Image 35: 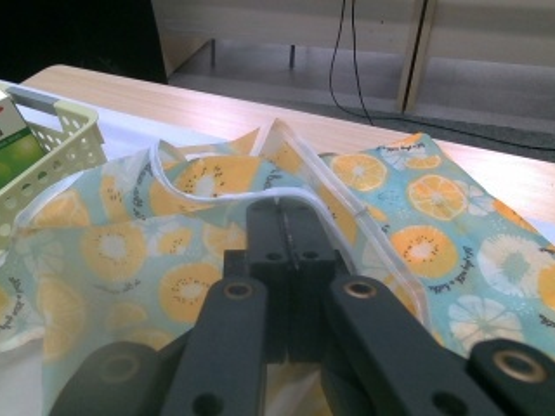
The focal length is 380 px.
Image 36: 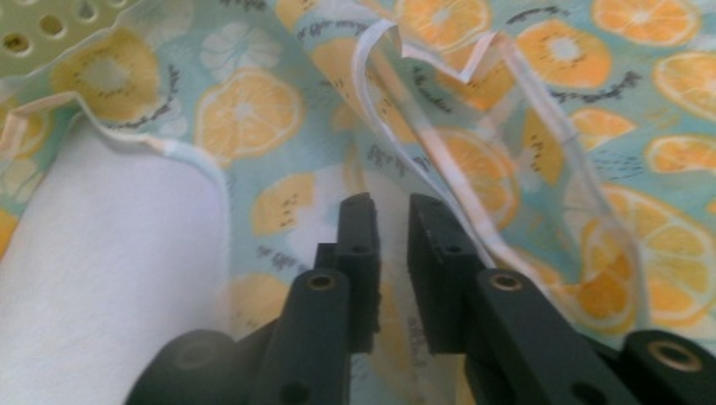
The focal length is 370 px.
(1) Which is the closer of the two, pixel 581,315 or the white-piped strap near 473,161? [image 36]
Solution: It looks like pixel 581,315 is nearer.
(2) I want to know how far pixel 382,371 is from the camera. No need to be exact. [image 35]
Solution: That's 52 mm.
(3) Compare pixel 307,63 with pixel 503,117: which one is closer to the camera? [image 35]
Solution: Pretty sure it's pixel 503,117.
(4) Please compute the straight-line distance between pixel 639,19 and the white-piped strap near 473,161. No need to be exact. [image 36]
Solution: Around 147 mm, point to point.
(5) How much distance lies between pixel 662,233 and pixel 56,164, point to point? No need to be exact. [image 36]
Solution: Around 251 mm.
